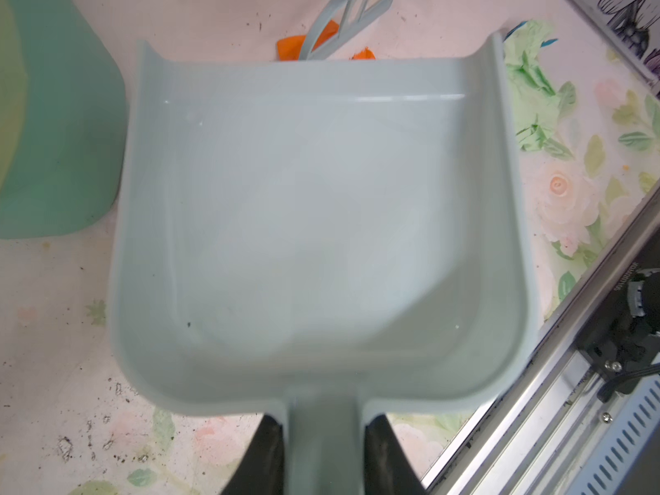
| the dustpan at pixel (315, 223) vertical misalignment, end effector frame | Up: 0.04 meters. |
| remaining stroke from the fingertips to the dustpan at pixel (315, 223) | 0.04 meters. |
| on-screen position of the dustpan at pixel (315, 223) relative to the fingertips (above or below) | Above. |
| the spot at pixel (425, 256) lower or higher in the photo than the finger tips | Higher. |
